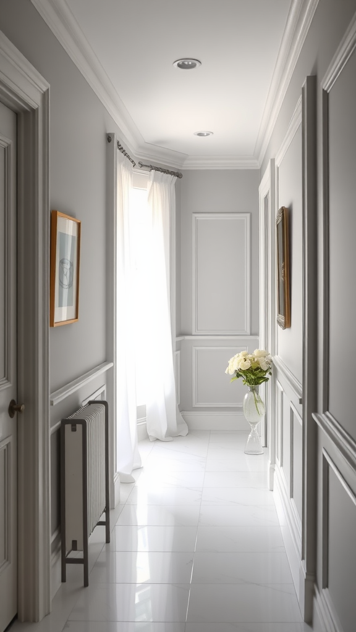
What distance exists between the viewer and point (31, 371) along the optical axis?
2.40m

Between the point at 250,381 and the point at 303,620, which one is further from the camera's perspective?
the point at 250,381

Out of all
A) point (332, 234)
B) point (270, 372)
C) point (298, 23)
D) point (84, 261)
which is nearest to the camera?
point (332, 234)

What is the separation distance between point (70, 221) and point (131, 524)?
1.91 m

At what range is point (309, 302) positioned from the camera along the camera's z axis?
2383 mm

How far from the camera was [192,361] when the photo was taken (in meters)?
6.05

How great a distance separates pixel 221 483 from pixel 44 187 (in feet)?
8.96

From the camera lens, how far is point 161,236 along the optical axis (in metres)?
5.51

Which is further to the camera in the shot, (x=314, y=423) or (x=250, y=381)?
(x=250, y=381)

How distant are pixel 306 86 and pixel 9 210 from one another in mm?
1369

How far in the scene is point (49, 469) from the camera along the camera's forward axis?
8.23 feet

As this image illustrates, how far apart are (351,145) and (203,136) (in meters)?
3.49

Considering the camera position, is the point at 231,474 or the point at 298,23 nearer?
the point at 298,23

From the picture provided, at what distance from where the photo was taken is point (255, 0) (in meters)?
2.62

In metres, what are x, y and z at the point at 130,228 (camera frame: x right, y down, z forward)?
(-0.44, -0.81, 5.11)

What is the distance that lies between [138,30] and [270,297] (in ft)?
7.98

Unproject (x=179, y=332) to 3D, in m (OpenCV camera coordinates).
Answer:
(0.02, 0.18, 6.03)

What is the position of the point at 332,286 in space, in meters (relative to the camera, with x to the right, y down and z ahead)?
(0.58, -0.11, 2.07)

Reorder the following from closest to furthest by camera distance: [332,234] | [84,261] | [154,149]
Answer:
1. [332,234]
2. [84,261]
3. [154,149]

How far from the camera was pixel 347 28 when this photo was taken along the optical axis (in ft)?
5.65

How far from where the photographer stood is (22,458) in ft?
7.88

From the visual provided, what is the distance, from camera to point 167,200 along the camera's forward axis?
5.61m

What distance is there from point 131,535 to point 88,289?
1509 millimetres
